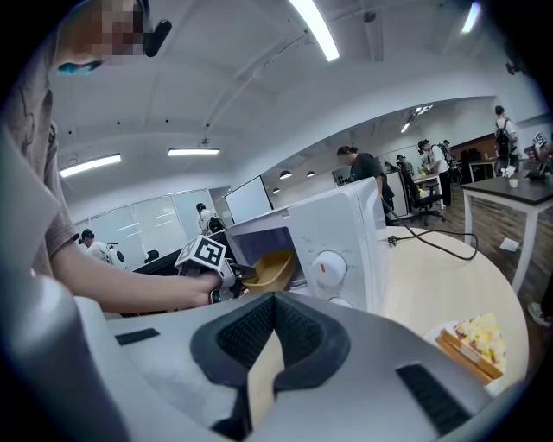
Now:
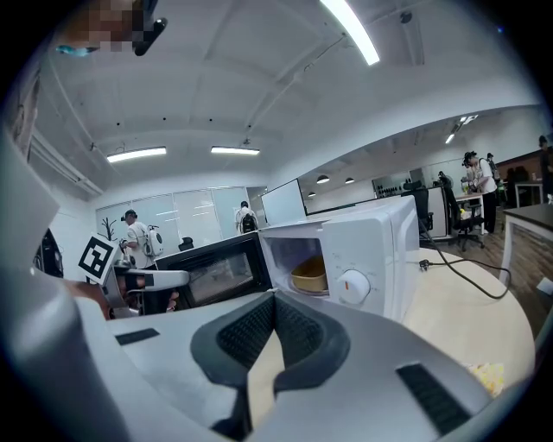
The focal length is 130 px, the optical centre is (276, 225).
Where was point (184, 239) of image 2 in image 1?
[149, 253]
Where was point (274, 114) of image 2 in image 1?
[233, 111]
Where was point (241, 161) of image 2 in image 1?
[201, 163]
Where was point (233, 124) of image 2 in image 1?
[191, 124]
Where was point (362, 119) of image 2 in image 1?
[320, 114]
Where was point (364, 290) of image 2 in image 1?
[341, 269]
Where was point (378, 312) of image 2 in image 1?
[360, 290]
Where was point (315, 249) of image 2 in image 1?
[286, 240]
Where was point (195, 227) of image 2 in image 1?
[159, 238]
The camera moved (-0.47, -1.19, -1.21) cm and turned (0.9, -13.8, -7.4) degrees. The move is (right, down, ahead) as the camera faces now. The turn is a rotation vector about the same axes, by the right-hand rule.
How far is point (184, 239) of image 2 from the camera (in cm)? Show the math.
Same point in image 1: (149, 253)
Lens distortion: too large to triangulate
Depth ≈ 268.9 cm
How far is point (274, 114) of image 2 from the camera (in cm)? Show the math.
Same point in image 1: (233, 111)
Lens distortion: too large to triangulate
Depth ≈ 257.6 cm
